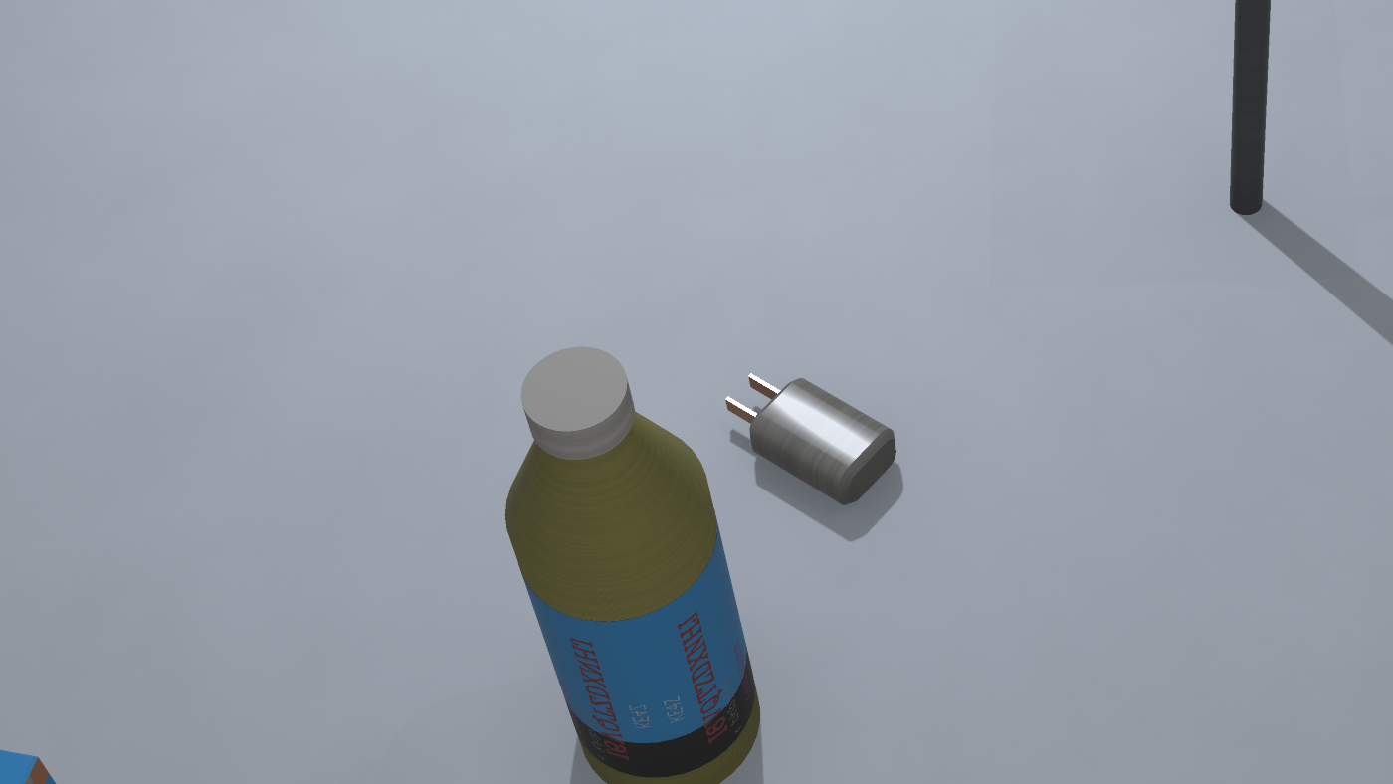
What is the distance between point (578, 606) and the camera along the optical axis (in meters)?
0.744

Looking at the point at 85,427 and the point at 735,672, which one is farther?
the point at 85,427

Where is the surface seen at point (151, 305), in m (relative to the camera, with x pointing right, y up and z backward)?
(-0.213, 0.034, -1.000)

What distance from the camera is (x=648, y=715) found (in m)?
0.788

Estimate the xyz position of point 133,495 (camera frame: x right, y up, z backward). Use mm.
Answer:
(-207, -38, -941)

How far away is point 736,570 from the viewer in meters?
0.881

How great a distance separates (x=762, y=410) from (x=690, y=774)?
14.4cm

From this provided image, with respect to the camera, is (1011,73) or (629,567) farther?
(1011,73)

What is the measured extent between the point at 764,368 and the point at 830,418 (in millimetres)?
52

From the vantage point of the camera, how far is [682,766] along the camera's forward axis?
0.813 m

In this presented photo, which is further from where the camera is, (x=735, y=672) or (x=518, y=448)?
(x=518, y=448)

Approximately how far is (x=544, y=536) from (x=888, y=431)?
19.1 centimetres

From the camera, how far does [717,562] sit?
0.765m

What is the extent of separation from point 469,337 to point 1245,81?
0.983ft

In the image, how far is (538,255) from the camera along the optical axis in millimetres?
987

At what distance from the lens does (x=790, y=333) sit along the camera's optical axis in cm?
94.4

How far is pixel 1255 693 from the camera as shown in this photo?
2.698 feet
